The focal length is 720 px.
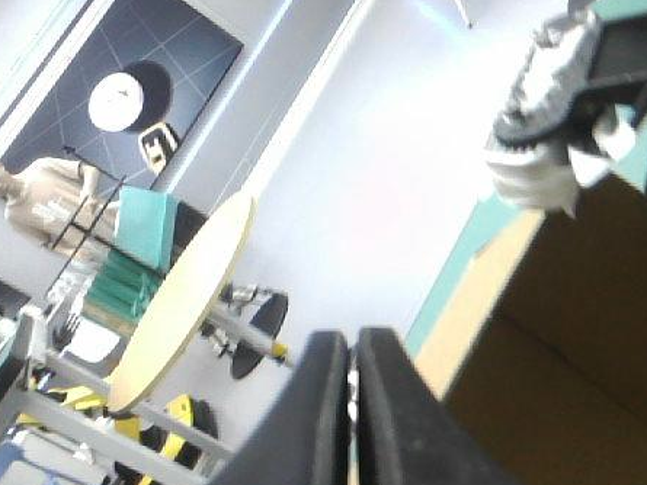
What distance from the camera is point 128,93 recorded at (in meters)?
5.458

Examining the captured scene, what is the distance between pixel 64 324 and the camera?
12.626 feet

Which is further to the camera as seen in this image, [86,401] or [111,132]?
[111,132]

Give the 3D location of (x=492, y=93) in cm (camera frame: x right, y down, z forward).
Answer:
(73.7, -65.2, 308.7)

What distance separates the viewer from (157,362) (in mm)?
2185

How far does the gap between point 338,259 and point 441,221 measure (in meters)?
0.799

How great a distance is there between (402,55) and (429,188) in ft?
5.336

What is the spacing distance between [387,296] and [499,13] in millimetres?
1581

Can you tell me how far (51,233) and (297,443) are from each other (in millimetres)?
4065

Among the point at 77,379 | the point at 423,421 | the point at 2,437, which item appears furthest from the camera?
the point at 77,379

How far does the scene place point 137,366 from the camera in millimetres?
2378

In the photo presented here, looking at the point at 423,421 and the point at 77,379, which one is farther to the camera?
the point at 77,379

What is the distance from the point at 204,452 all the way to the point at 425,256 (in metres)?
1.360

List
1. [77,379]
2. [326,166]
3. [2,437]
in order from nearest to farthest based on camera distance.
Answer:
1. [2,437]
2. [77,379]
3. [326,166]

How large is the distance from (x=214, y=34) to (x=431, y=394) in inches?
223.29

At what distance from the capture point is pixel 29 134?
539.7 cm

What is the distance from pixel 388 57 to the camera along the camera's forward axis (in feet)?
15.322

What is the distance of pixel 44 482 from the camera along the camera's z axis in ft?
13.385

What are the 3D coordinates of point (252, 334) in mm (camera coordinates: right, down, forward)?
(-259, 335, 2665)

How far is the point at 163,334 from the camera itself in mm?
2334

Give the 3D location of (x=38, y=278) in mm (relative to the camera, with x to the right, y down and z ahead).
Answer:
(-1961, 239, 5085)

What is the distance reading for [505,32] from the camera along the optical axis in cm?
329.7

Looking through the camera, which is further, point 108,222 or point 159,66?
point 159,66
